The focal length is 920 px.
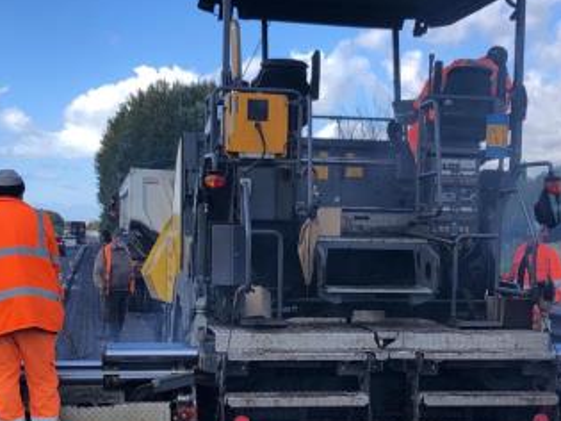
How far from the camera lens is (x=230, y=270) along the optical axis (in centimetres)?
596

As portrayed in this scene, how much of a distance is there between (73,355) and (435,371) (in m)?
5.08

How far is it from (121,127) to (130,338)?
45.5 metres

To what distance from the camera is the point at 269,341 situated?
546 cm

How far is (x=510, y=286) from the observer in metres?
6.59

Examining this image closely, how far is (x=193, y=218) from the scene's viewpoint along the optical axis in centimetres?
693

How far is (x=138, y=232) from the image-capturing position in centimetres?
1827

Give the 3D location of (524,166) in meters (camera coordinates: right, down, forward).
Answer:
(1.69, -0.30, 6.46)

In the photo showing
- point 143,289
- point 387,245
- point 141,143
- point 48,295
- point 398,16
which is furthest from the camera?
point 141,143

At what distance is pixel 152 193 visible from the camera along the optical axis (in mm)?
17606

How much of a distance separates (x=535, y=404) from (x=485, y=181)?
1.77m

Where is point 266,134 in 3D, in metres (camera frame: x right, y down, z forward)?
(-0.10, -0.50, 6.25)

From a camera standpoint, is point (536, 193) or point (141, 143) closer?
point (536, 193)

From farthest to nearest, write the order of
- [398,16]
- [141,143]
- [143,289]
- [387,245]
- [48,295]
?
[141,143], [143,289], [398,16], [387,245], [48,295]

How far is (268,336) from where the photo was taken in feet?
17.9

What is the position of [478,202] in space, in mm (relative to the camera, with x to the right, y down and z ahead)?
(1385, -52, 6500)

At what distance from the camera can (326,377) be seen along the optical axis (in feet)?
19.3

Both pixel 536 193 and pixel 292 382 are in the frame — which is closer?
pixel 292 382

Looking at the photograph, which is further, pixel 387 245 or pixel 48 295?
pixel 387 245

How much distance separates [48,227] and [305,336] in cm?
166

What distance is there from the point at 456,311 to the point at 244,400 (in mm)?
1852

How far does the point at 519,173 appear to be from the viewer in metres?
6.49

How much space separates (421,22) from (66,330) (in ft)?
20.2
